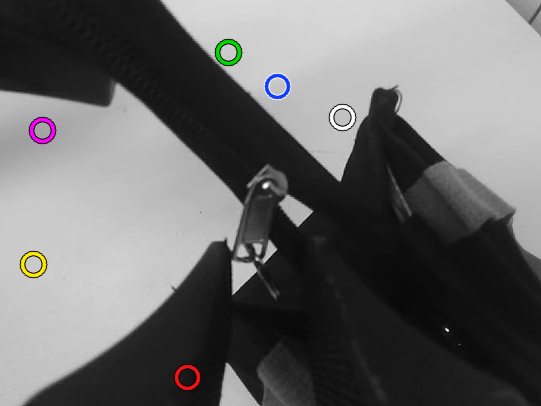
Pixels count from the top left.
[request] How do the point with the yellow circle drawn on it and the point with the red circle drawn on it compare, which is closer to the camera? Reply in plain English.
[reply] Of the point with the yellow circle drawn on it and the point with the red circle drawn on it, the shallower in depth is the point with the red circle drawn on it.
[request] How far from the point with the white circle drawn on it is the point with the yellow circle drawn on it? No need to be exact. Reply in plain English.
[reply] The distance from the point with the yellow circle drawn on it to the point with the white circle drawn on it is 29 centimetres.
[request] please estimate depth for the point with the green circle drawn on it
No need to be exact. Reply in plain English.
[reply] From where the picture was taken, the point with the green circle drawn on it is about 40 centimetres away.
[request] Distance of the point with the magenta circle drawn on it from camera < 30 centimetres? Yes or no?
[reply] no
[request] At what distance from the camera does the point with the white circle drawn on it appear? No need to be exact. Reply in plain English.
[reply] Along the camera's viewing axis, the point with the white circle drawn on it is 36 centimetres out.
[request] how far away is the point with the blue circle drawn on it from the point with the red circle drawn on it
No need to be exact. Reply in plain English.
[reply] The distance separating the point with the red circle drawn on it and the point with the blue circle drawn on it is roughly 34 centimetres.
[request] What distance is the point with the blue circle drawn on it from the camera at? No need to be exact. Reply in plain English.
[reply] In camera coordinates, the point with the blue circle drawn on it has a depth of 38 centimetres.
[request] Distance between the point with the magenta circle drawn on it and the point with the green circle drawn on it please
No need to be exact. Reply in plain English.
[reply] In the real scene, the point with the magenta circle drawn on it and the point with the green circle drawn on it are separated by 19 centimetres, point to point.
